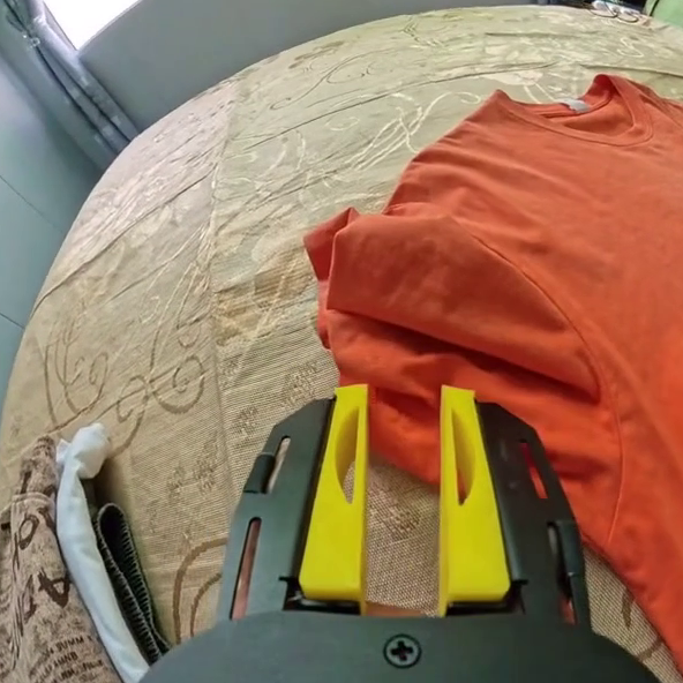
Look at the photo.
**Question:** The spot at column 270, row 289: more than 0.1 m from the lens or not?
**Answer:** yes

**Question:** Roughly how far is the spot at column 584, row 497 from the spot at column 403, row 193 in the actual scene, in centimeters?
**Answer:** 28.0 cm

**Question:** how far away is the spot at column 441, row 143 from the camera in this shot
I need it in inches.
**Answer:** 12.3 in

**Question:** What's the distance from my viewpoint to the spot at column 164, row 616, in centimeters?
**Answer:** 20.1 cm

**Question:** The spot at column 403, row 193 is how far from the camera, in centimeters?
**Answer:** 28.3 cm

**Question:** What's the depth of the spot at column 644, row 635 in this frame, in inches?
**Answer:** 3.1 in

